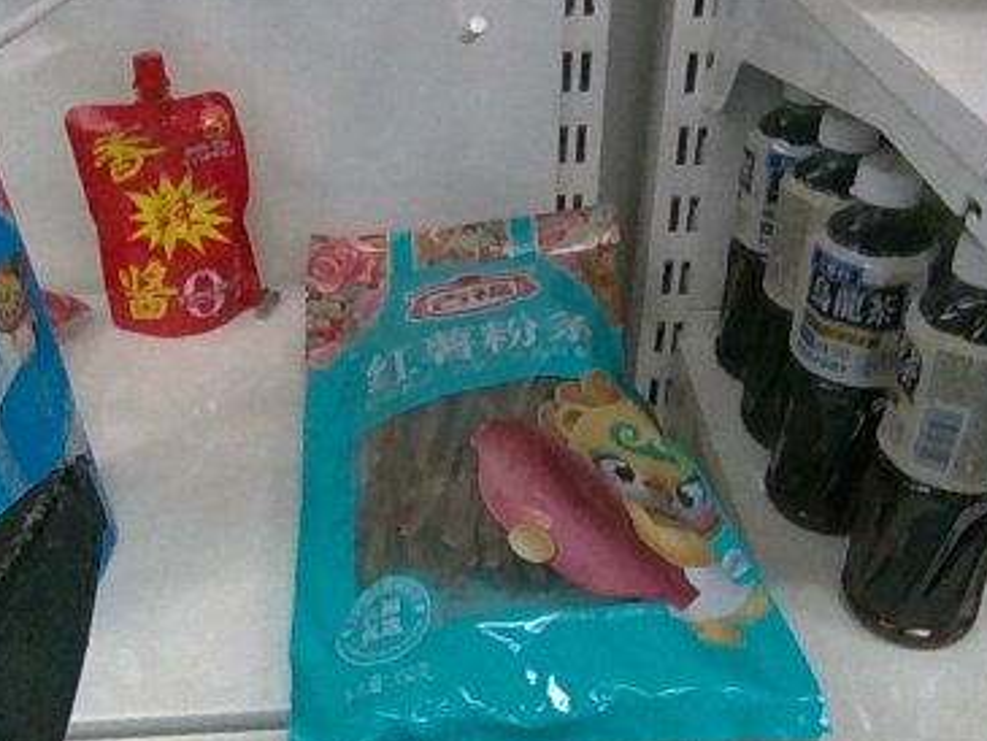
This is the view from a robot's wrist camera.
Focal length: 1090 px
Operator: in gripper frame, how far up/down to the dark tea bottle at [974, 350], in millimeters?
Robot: down: 189
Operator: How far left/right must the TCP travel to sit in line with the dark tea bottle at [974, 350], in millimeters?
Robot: right: 215
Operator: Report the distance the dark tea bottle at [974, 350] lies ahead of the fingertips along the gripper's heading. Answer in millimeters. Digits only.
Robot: 293
